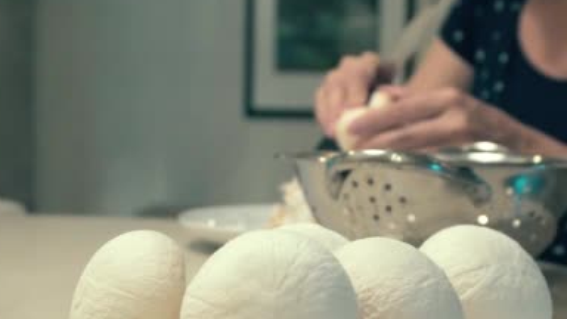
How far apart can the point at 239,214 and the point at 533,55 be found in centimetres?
41

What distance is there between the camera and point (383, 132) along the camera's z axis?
75 cm

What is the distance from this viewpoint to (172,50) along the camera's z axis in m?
3.23

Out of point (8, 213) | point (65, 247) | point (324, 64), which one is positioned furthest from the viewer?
point (324, 64)

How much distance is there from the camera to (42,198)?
341 centimetres

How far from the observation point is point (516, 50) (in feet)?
3.68

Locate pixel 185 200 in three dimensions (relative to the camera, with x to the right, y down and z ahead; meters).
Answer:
(-0.34, 0.14, 3.23)

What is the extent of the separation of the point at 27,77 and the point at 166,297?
3086 mm

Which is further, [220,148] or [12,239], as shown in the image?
[220,148]

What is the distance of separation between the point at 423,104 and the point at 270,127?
2438 mm

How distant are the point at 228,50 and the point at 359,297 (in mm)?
2861

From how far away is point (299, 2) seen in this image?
3.07 m

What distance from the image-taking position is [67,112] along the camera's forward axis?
3.35m

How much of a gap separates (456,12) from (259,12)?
6.23 ft

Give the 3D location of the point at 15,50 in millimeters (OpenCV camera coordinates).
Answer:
(-908, -368, 3249)

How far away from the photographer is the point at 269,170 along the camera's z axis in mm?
3169

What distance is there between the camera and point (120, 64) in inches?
129

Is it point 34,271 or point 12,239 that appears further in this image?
point 12,239

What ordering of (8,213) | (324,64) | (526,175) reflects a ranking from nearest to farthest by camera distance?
(526,175) < (8,213) < (324,64)

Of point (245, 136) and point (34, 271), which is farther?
point (245, 136)

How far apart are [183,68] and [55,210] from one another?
0.70 meters

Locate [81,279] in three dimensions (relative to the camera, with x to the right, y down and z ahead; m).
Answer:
(-0.08, 0.05, 0.38)

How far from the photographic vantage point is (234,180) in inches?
126
